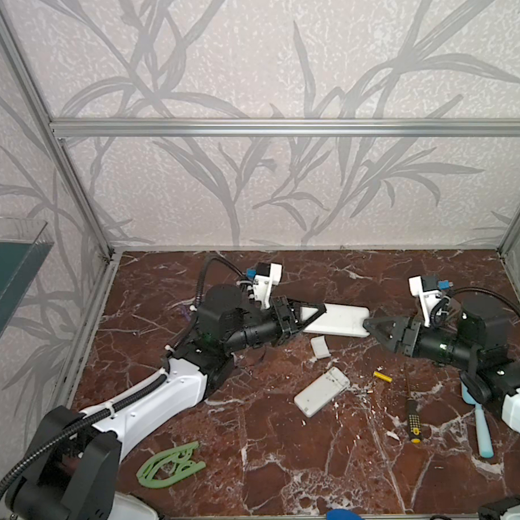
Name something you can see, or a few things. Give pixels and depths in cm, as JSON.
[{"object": "white battery cover", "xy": [320, 346], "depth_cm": 103.7}, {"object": "black yellow screwdriver", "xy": [413, 406], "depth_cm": 93.7}]
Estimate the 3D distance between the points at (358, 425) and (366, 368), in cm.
14.2
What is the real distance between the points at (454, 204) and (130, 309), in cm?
94.0
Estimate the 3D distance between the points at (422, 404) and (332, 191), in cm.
59.0
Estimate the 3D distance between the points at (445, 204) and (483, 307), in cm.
62.7
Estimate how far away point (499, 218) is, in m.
1.22
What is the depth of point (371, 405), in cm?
93.8
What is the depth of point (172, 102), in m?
0.95
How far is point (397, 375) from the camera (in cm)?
98.7
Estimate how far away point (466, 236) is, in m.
1.28
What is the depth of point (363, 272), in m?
1.20
